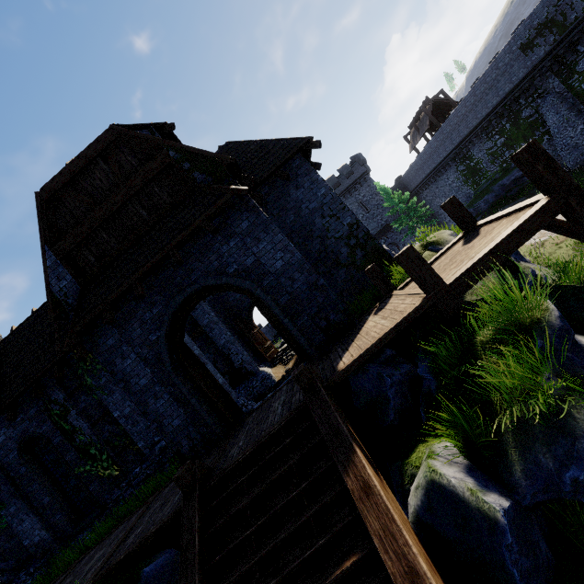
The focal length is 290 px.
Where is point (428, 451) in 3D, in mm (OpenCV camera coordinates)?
(1834, 2144, 3970)

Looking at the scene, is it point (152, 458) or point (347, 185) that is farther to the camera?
point (347, 185)

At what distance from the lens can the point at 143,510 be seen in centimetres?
775

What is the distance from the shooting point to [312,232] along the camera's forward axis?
37.1ft

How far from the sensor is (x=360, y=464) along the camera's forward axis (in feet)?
13.0

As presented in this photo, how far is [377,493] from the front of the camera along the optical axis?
142 inches

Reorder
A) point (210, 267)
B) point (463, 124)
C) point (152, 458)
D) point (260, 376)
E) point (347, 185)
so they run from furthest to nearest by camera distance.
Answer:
point (347, 185), point (463, 124), point (260, 376), point (152, 458), point (210, 267)

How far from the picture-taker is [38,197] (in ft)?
28.4

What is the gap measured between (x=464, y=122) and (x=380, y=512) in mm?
35119

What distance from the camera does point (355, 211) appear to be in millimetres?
43439

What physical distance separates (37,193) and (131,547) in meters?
9.45

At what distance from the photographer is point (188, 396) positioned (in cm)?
811

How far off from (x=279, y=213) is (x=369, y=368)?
293 inches

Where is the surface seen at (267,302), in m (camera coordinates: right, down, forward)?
(-0.69, 0.27, 8.05)

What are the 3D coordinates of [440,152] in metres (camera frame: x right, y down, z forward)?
(17.08, -16.18, 34.00)

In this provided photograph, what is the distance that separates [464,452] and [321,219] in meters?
9.03

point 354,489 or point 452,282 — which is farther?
point 452,282

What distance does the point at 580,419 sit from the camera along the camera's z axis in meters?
3.12

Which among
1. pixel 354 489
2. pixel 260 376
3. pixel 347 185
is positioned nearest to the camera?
pixel 354 489

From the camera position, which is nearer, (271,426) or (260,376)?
(271,426)

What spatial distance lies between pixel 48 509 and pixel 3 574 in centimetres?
195

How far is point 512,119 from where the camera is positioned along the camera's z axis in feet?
82.0

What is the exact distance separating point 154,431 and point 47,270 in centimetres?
676
